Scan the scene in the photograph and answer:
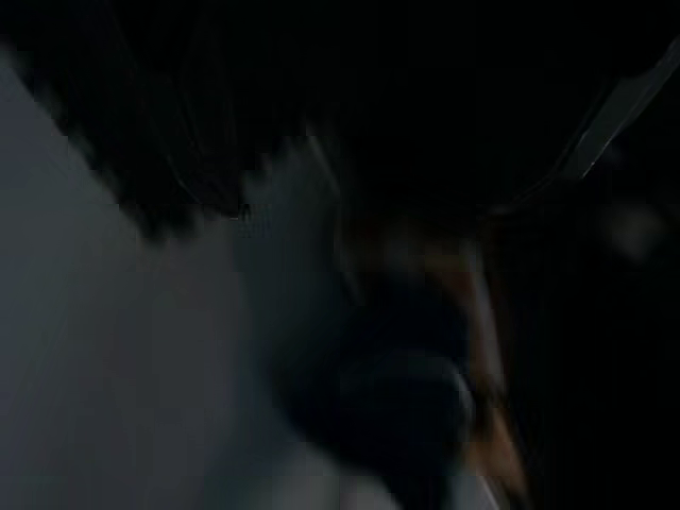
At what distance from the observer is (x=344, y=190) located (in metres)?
0.86

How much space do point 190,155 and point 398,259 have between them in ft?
2.58

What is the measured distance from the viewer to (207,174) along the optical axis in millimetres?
88

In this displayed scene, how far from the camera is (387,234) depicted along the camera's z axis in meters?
0.86

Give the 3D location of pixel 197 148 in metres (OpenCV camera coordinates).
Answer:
(-0.027, -0.022, 0.081)

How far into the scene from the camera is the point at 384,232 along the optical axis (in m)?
0.86

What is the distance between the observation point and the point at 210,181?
0.295 ft

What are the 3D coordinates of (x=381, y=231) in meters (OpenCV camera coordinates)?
(0.092, -0.068, 0.862)

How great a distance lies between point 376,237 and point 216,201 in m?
0.77

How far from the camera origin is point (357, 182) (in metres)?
0.84

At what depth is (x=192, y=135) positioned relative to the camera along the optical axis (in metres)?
0.08

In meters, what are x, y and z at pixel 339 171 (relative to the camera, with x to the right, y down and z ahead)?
(0.005, -0.188, 0.851)

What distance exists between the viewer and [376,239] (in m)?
0.86

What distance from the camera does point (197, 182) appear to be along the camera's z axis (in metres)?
0.09
